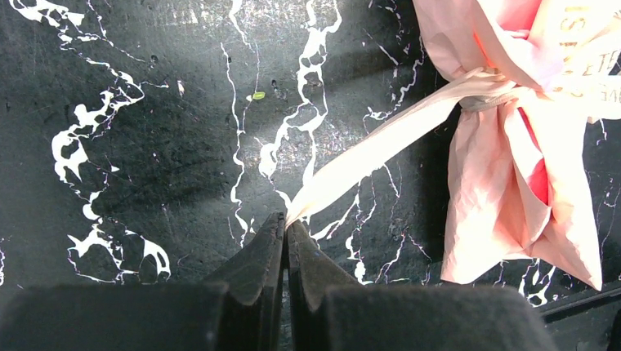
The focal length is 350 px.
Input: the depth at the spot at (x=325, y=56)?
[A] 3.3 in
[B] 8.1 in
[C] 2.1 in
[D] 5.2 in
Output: B
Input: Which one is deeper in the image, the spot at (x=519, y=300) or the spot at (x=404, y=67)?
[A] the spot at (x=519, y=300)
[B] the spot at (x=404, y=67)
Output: B
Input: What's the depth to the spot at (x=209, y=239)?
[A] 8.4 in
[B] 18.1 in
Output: A
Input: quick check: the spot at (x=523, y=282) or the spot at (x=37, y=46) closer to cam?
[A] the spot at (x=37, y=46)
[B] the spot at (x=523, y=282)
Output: A
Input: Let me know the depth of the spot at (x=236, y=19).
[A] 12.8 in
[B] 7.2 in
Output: B
